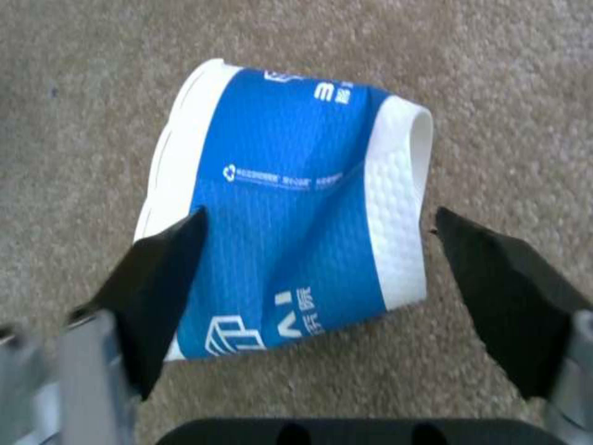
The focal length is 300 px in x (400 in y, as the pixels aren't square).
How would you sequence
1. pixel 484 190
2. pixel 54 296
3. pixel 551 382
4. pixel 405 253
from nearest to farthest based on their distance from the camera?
1. pixel 551 382
2. pixel 405 253
3. pixel 484 190
4. pixel 54 296

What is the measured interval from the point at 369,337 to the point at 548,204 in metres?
0.10

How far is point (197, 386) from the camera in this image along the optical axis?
17.0 cm

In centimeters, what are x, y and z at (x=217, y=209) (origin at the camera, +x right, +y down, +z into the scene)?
(-3.5, -0.4, 13.0)

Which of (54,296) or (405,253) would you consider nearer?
(405,253)

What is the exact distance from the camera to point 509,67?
0.514 feet

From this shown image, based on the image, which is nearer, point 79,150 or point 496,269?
point 496,269

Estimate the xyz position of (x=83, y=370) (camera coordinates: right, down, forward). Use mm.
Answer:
(-45, 23, 62)

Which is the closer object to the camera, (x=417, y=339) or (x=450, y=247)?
(x=450, y=247)

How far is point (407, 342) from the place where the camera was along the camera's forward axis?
15.1 centimetres

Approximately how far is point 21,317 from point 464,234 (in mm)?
259

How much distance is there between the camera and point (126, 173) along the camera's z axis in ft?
0.67

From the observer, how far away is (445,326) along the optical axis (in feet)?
0.49

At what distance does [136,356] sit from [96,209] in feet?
0.53

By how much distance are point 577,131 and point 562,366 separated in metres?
0.12

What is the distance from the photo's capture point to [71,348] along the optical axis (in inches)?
2.53

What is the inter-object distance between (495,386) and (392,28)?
15.5 cm

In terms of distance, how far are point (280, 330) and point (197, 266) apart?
0.126ft

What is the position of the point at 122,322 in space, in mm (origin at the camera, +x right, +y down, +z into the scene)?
(-43, 18, 73)

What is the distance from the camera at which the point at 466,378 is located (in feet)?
0.46

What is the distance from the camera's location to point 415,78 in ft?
0.56

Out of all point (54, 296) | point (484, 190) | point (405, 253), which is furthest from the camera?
point (54, 296)

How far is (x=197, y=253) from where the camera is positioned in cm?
12.1
